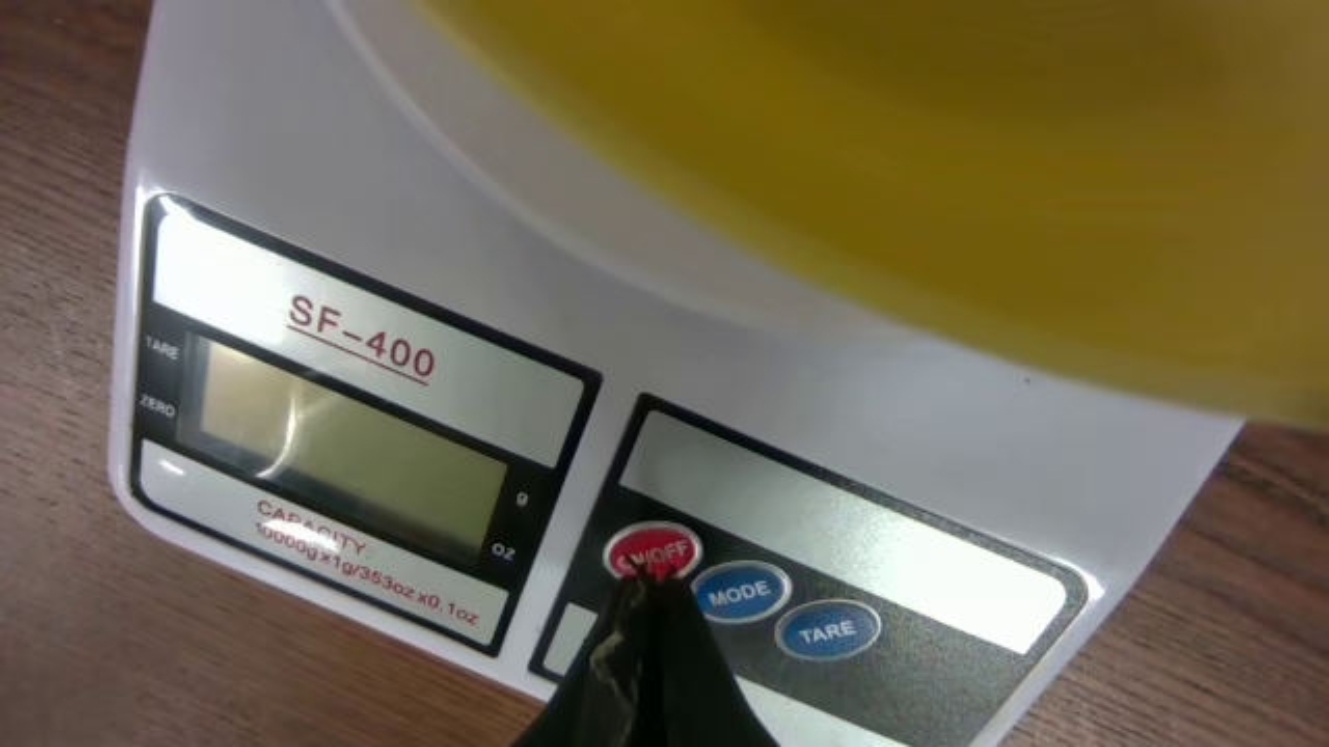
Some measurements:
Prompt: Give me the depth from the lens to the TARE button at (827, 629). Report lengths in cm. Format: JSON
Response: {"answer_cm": 10.2}

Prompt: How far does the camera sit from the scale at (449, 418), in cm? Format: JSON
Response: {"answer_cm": 9.9}

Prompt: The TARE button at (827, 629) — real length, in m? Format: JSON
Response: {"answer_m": 0.015}

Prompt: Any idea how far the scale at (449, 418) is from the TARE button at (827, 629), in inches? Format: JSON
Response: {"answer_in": 2.5}

